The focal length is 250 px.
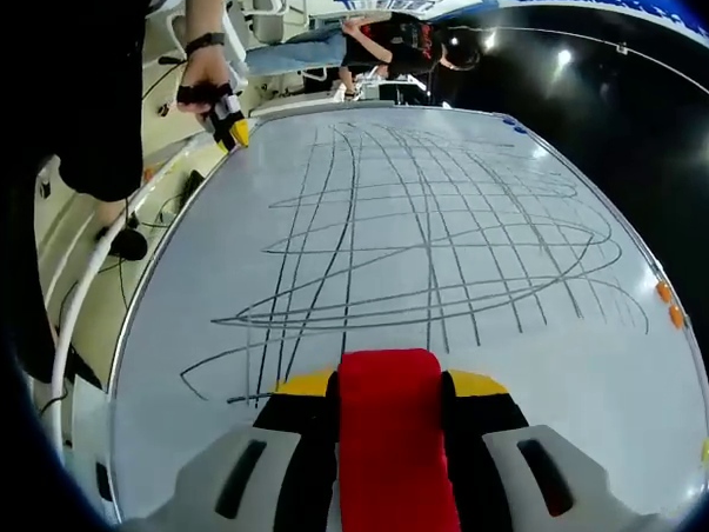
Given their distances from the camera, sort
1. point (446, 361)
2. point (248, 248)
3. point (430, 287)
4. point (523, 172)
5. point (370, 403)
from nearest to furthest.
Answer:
1. point (370, 403)
2. point (446, 361)
3. point (430, 287)
4. point (248, 248)
5. point (523, 172)

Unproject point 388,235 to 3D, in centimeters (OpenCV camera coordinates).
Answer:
(2.7, -2.4, 19.3)

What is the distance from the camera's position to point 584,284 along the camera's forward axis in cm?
14.0

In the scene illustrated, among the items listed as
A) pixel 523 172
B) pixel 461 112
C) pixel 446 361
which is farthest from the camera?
pixel 461 112

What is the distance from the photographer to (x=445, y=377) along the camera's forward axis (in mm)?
97

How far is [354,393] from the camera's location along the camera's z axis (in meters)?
0.098

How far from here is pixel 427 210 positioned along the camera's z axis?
21.1cm

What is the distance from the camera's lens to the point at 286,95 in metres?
2.139

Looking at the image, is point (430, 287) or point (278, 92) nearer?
point (430, 287)

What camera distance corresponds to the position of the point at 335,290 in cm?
16.5

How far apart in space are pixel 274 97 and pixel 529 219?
282.1cm

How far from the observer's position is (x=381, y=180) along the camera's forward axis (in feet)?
0.815

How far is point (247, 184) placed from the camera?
10.91 inches

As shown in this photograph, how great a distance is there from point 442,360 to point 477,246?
0.099 metres

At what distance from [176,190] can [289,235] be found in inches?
50.99

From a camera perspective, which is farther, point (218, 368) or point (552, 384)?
point (218, 368)

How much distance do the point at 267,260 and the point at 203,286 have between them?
0.200 feet

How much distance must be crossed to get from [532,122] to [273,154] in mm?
2693

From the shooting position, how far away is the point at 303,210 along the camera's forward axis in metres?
0.227

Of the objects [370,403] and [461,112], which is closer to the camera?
[370,403]

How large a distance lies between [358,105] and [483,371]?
0.563 metres

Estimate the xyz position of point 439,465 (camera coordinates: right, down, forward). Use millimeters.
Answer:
(32, 84, 74)

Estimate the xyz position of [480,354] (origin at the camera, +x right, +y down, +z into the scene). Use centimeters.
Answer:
(7.1, 5.2, 12.4)
